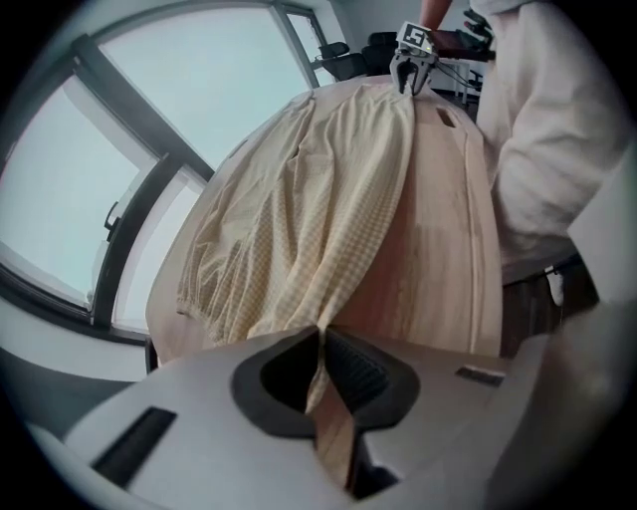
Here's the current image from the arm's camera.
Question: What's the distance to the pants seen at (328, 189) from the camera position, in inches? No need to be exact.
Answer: 7 in

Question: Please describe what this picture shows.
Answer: A gripper in the foreground and another at the far end hold a pale yellow checked garment laid on a wooden table, with windows on the left and a person in light clothing on the right.

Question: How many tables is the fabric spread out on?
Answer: Just one

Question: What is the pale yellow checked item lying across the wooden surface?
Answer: It looks like a pair of loose checked pants.

